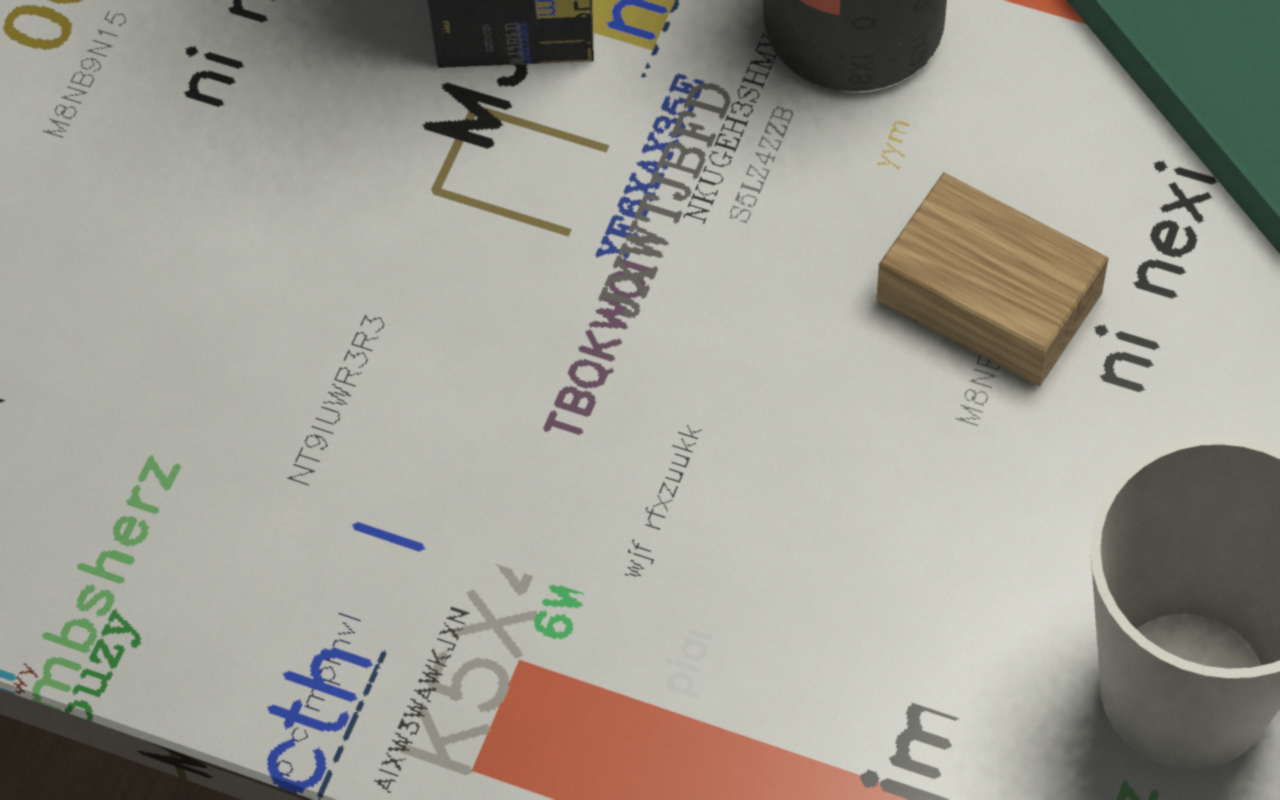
Guess how far the spot at pixel [106, 342] is from the lens.

115.9 cm.

70 cm: is the block at [991, 278] farther than that from the camera?

Yes.

So is the spot at pixel [194, 244] further from the camera than 270 cm, would you say?

No.

Estimate the distance from the camera to the spot at pixel [1252, 394].

113.4 cm.

How far does the camera sit from the spot at pixel [1218, 752]?

105.4 cm.

